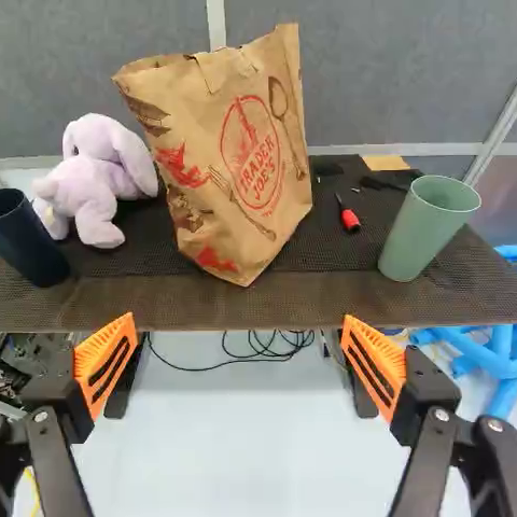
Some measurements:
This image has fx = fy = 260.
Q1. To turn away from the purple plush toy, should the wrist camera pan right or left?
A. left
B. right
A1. B. right

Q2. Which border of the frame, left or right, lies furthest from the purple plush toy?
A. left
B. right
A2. B. right

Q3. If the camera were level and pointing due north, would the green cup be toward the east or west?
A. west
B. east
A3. B. east

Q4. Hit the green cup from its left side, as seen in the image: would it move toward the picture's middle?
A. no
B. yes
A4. A. no

